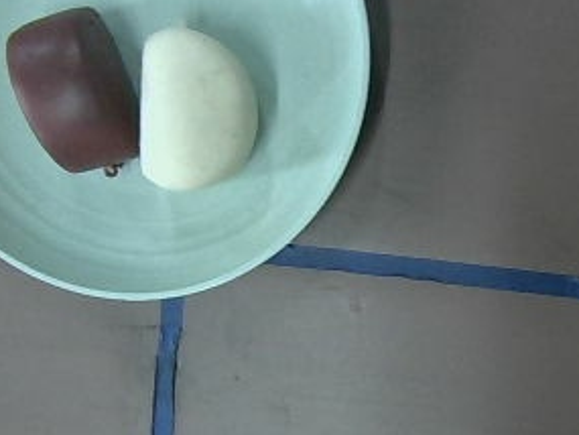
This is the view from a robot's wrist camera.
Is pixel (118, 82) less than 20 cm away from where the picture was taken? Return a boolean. False
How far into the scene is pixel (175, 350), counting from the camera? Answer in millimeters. Approx. 432 mm
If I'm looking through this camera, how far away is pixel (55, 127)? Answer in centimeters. Approx. 39.2 cm
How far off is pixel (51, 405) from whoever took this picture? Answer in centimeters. Approx. 44.4 cm
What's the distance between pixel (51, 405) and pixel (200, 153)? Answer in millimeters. Approx. 148 mm
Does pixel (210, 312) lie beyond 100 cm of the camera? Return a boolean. False
